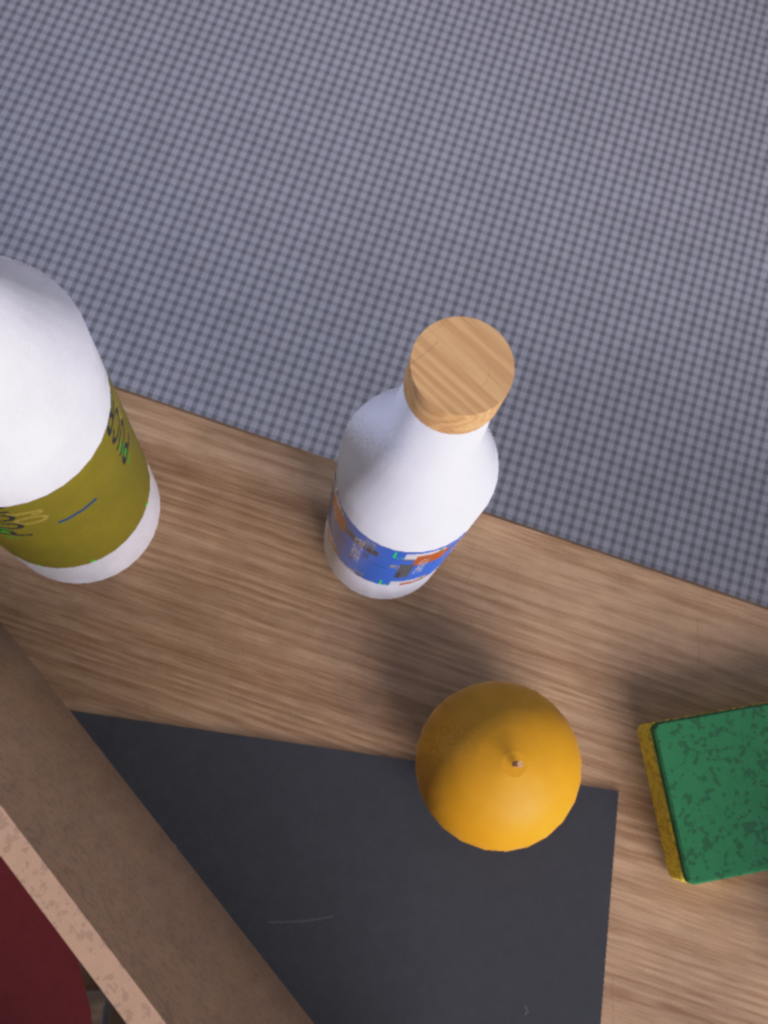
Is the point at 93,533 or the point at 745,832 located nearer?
the point at 93,533

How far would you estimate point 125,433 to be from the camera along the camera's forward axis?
0.389 metres

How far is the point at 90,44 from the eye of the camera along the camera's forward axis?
1275mm

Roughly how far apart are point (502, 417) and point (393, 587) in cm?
76.7

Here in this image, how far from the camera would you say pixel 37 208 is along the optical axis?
121.3 cm

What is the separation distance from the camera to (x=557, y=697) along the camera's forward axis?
49.7 cm

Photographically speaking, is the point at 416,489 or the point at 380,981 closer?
the point at 416,489

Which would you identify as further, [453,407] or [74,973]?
[74,973]

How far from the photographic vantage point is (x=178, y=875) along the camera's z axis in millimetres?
412

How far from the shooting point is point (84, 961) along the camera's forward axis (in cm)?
24.7

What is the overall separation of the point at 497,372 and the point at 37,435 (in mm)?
141

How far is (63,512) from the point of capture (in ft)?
1.214

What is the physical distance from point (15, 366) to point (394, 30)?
3.934ft

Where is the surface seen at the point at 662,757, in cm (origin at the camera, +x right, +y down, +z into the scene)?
(13.0, 11.5, 46.9)

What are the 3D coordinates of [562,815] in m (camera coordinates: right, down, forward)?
(0.076, 0.130, 0.430)

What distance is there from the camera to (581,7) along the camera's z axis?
4.470 feet

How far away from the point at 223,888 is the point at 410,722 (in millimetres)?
114
